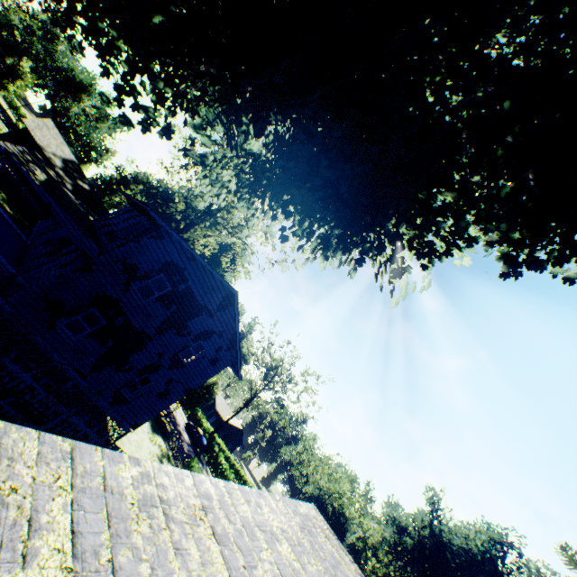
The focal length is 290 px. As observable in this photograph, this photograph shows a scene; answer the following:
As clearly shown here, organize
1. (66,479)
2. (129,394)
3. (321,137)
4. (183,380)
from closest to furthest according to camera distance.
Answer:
(66,479) < (321,137) < (183,380) < (129,394)

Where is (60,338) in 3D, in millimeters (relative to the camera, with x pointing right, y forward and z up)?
(-10776, 13656, -2369)

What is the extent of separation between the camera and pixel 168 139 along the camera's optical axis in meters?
14.3

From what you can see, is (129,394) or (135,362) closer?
(135,362)

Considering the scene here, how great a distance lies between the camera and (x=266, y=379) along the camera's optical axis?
168 feet

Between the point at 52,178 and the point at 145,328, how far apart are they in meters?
11.1

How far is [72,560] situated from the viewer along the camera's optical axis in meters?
2.20

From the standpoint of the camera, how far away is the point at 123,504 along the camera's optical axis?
116 inches

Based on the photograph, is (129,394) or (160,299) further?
(129,394)

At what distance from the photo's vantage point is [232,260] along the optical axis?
2498 inches

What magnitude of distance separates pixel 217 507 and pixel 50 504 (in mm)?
2311

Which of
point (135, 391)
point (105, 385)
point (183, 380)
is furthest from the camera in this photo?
point (183, 380)

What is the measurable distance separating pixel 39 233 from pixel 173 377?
1634 centimetres

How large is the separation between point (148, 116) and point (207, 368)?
1446 cm

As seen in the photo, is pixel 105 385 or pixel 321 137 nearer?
pixel 321 137

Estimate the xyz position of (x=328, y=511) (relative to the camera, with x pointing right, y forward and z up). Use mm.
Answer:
(9152, 65812, -50902)

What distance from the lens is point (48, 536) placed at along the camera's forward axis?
7.24ft

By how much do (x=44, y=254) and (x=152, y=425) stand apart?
18024 mm

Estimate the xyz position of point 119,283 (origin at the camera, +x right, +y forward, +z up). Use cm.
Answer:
(-837, 1429, 25)

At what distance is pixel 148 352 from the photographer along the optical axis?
1634 centimetres

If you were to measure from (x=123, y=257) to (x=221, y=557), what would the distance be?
13.7m

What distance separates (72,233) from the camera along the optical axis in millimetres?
12570

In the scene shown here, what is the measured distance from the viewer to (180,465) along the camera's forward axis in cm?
2578
